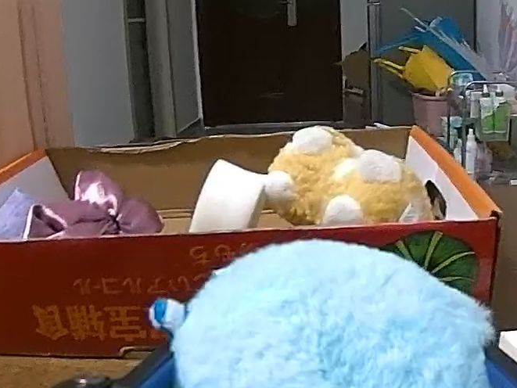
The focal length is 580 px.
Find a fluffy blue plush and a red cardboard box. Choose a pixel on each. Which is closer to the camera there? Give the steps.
Fluffy blue plush: at (332, 371), depth ≈ 11.4 cm
Red cardboard box: at (37, 297), depth ≈ 26.4 cm
Depths: 11.4 < 26.4
Answer: fluffy blue plush
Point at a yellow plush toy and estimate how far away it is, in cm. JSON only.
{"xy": [323, 181], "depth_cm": 30.2}
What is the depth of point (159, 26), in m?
3.75
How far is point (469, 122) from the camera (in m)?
1.92
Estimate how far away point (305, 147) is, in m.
0.32
